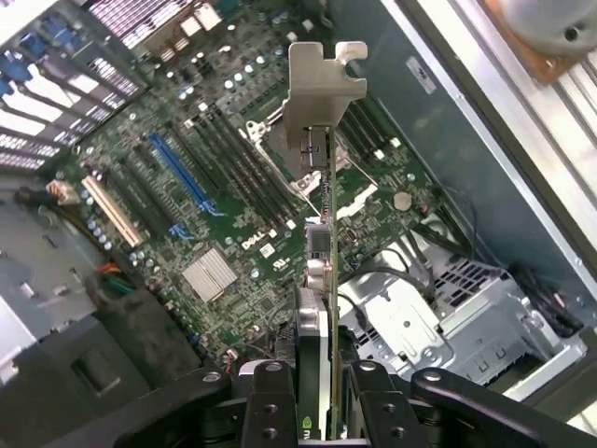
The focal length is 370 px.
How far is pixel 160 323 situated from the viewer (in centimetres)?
34.7

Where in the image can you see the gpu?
(319, 252)

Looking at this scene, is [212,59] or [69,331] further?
[212,59]

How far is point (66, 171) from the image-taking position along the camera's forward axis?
38.6cm

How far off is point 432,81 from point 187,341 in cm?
33.0

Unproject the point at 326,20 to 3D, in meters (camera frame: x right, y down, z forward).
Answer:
(0.029, -0.204, 0.356)

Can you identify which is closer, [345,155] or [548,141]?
[345,155]

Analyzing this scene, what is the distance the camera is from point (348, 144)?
0.384 metres

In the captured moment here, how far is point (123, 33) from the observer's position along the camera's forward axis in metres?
0.317

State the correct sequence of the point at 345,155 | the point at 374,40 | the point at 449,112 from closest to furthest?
the point at 449,112, the point at 374,40, the point at 345,155

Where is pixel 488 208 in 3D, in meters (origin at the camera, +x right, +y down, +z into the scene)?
(0.164, -0.017, 0.314)

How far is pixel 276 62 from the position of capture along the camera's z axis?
0.380 metres

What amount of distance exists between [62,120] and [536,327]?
0.431 meters

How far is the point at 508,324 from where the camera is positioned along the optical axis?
31.1 centimetres

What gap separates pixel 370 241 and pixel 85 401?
284 millimetres

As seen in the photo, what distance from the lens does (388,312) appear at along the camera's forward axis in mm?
313

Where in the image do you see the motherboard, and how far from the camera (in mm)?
(224, 224), 388 mm

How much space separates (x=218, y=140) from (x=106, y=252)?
0.168 m

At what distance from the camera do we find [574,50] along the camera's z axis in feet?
1.262
